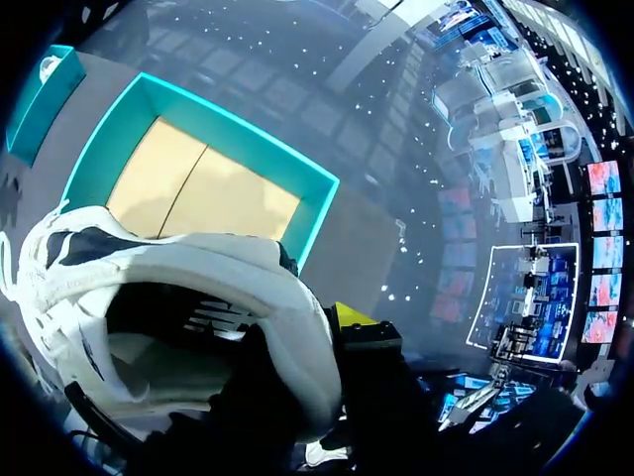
- Which object has the greater depth, point (193,77) or point (420,237)?
- Point (420,237).
- Say which is more distant from the camera: point (423,169) or point (448,146).
- Point (448,146).
- How far off is point (170,92) from whoever took this picture (centimeters)?
- Around 19.5 centimetres.
- Which one is more in the foreground, point (293,193) or point (176,114)?
- Point (176,114).
